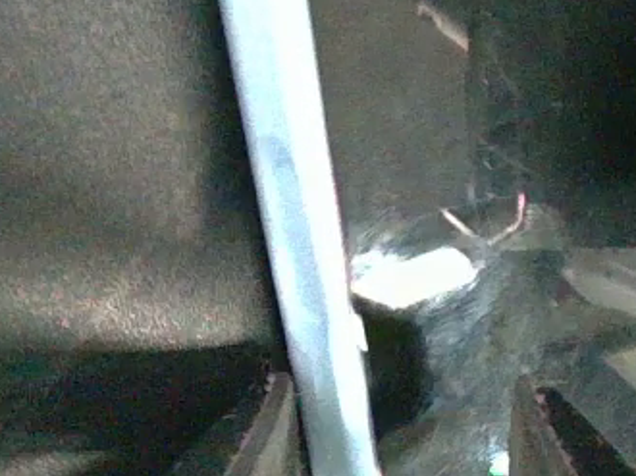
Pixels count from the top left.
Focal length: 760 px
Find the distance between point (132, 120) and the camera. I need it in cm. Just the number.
8.1

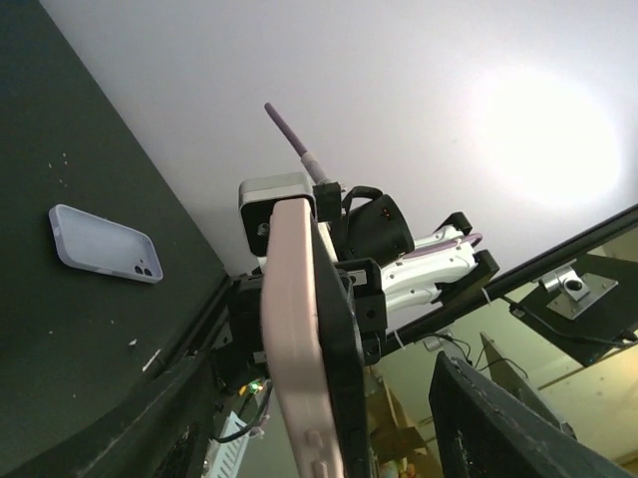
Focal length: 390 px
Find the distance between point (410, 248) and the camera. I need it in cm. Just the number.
33.5

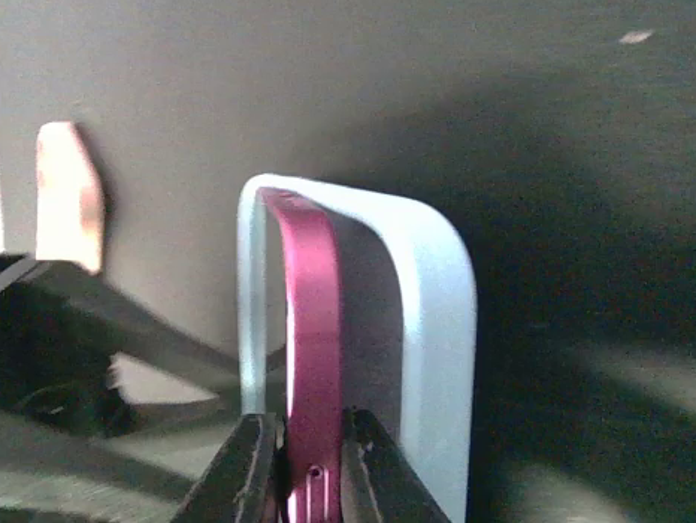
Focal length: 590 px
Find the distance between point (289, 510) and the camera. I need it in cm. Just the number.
8.2

